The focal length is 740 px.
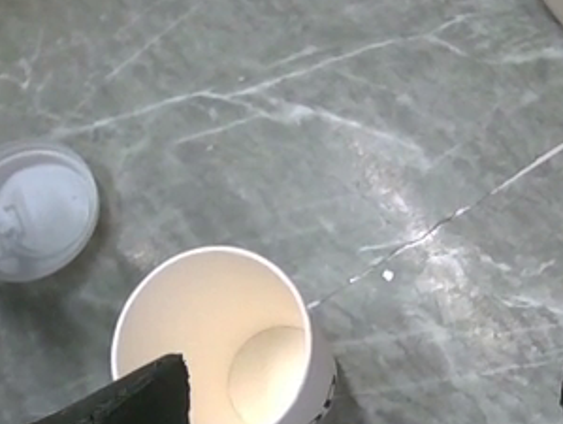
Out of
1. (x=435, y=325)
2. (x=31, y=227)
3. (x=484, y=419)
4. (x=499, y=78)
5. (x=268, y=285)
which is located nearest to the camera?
(x=268, y=285)

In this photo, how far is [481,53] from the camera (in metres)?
0.451

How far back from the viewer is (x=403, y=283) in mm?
415

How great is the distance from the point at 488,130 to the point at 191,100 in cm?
19.2

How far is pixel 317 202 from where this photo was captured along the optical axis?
1.469ft

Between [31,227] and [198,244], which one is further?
[31,227]

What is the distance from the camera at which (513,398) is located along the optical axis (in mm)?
374

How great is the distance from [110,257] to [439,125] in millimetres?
217

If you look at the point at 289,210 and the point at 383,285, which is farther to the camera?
the point at 289,210

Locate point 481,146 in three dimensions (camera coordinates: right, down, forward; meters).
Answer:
(0.118, -0.039, 0.430)

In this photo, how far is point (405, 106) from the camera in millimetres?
453

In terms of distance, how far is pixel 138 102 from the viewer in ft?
1.673

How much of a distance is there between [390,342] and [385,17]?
0.686ft

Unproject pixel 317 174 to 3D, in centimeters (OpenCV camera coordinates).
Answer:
(2.3, -2.2, 45.5)

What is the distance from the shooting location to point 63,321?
0.469m

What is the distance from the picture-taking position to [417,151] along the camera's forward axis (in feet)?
1.447

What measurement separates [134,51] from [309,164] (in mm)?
152

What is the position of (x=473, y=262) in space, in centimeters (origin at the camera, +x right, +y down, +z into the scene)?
(10.8, 2.8, 40.7)

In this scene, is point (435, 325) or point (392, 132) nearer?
point (435, 325)

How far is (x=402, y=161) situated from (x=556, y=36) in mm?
122

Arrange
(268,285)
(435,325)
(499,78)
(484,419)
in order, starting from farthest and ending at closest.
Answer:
(499,78) → (435,325) → (484,419) → (268,285)

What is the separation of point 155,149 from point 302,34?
11.9 centimetres

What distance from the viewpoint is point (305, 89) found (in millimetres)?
478
